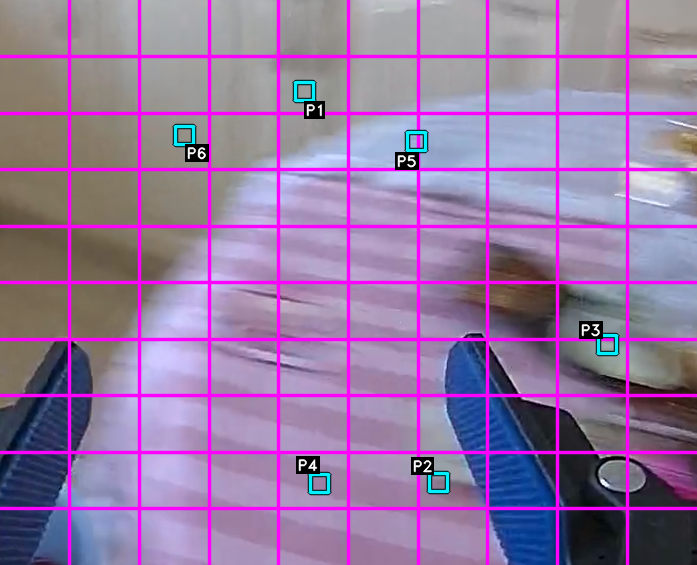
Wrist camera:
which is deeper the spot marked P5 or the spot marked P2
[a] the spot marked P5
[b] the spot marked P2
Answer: a
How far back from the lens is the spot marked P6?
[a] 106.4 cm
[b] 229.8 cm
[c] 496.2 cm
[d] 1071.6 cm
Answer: a
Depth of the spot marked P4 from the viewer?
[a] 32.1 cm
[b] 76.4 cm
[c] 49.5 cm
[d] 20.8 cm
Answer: d
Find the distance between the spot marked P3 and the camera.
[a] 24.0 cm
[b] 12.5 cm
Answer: a
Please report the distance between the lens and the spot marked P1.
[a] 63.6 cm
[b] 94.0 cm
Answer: b
